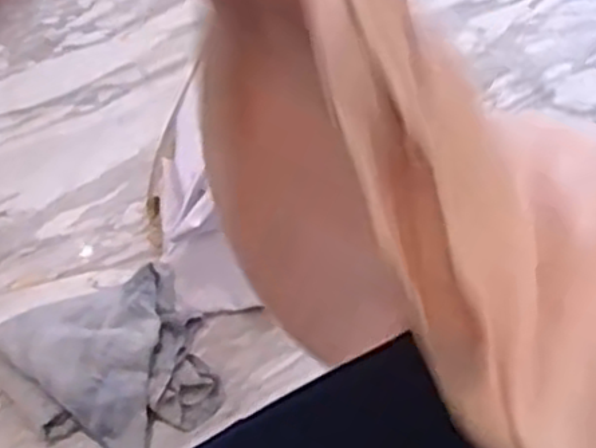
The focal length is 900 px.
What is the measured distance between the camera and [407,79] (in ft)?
1.28

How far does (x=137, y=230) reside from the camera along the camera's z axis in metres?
1.35

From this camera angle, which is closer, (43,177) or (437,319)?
(437,319)

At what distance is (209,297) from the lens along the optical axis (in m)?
1.27

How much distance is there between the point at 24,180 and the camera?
4.678 ft

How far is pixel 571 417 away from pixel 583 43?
1203 mm

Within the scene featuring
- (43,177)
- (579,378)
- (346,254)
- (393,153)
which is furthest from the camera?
(43,177)

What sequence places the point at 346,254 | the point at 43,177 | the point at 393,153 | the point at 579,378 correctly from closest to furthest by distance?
the point at 393,153, the point at 579,378, the point at 346,254, the point at 43,177

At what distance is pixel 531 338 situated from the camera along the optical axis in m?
0.47

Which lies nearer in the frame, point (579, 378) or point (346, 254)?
point (579, 378)

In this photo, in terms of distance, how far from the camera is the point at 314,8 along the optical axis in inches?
14.46

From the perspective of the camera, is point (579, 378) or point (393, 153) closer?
point (393, 153)

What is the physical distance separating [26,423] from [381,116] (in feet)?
3.01

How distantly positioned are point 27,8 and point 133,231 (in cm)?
46.5

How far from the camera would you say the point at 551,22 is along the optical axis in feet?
5.10

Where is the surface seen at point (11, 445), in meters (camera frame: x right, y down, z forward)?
(-0.384, 0.295, 1.156)

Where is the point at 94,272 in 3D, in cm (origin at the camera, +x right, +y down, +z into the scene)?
(-30.0, 7.2, 130.3)

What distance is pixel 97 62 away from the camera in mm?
1571

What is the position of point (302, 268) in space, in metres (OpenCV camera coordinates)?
(0.001, 0.033, 0.648)

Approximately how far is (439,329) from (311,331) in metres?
0.24

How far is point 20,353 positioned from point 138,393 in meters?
0.17

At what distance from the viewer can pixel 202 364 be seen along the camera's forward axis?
1214mm

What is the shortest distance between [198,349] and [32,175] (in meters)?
0.43
